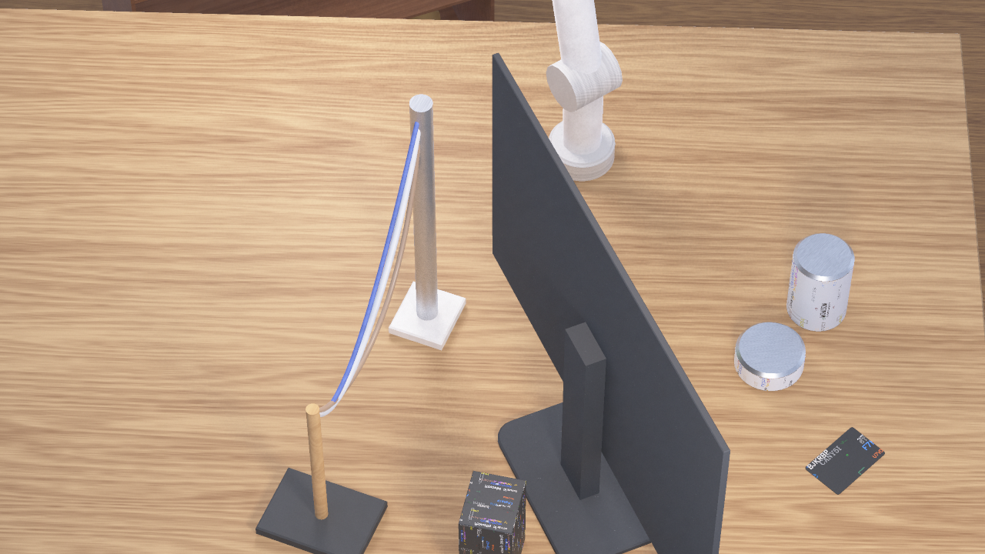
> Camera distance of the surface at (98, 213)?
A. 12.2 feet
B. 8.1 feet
A.
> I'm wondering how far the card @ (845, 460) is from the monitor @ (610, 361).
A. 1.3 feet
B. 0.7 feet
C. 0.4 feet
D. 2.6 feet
A.
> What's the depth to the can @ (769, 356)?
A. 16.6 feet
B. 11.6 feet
B.
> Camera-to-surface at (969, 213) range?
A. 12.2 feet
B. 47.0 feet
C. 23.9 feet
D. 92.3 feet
A.
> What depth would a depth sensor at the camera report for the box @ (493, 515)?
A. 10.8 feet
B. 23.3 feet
A.
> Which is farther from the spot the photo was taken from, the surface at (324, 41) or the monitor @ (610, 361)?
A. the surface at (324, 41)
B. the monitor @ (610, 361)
A.
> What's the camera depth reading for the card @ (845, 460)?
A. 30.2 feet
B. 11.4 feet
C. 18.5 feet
B.
